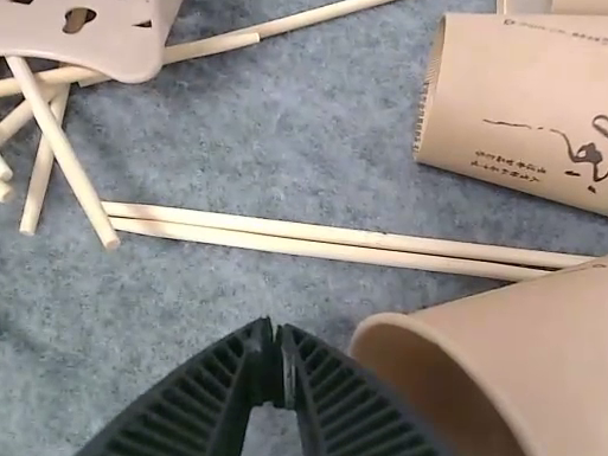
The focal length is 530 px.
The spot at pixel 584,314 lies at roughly 4.8 in from the camera.
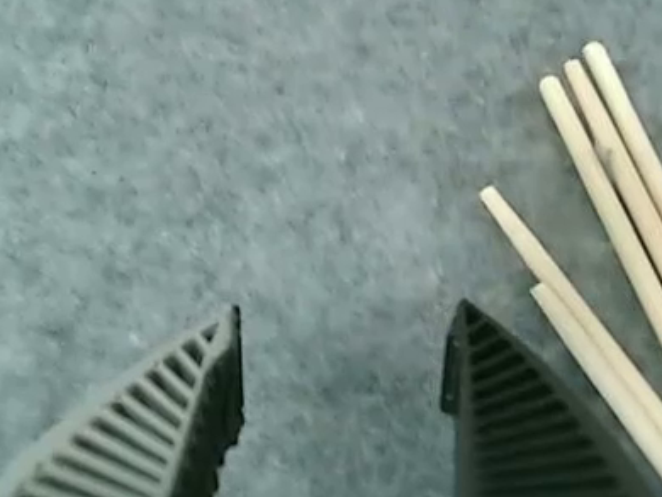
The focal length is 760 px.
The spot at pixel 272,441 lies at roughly 7.2 in from the camera.
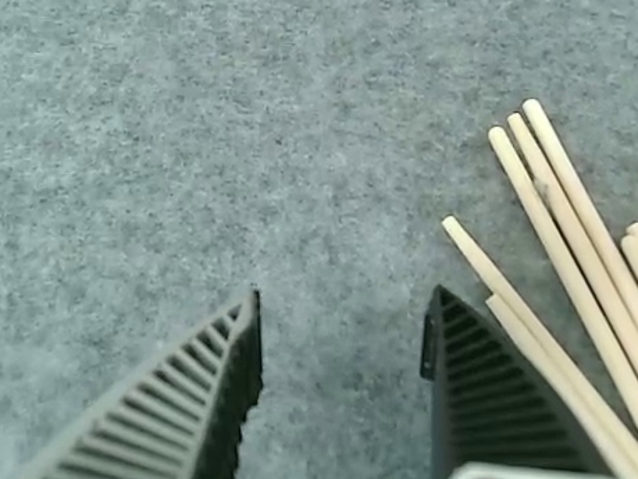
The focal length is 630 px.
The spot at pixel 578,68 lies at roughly 8.8 in from the camera.
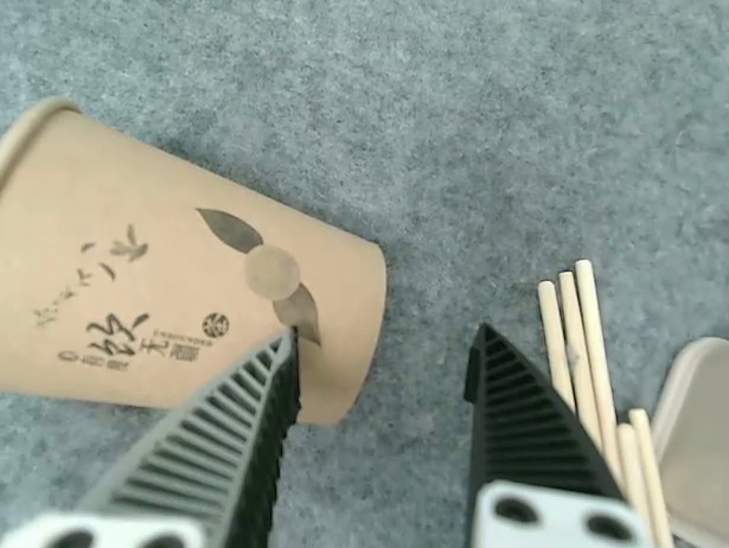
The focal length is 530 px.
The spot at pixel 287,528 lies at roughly 6.7 in from the camera.
